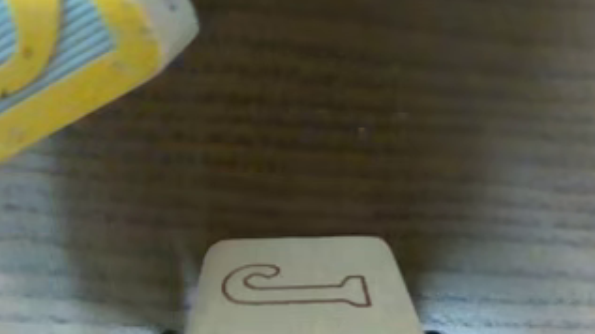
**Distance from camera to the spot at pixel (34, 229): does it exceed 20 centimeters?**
no

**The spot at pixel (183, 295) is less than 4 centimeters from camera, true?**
no

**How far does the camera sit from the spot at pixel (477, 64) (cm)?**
9.1 centimeters

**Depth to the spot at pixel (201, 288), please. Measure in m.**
0.085 meters

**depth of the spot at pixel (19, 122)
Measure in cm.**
6.0 centimeters

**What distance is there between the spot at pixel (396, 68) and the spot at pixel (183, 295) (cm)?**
5.0 centimeters

